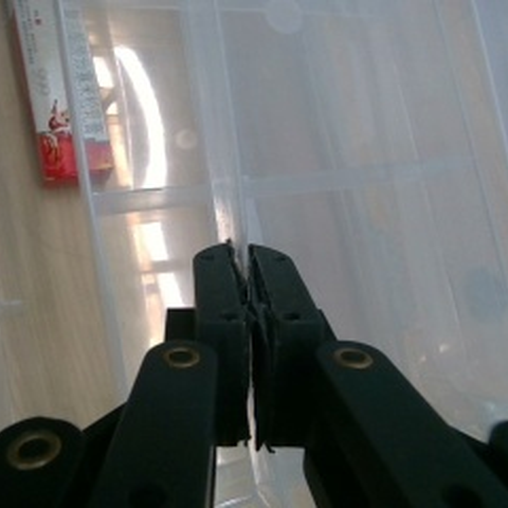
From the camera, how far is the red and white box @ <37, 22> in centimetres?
26.9 cm.
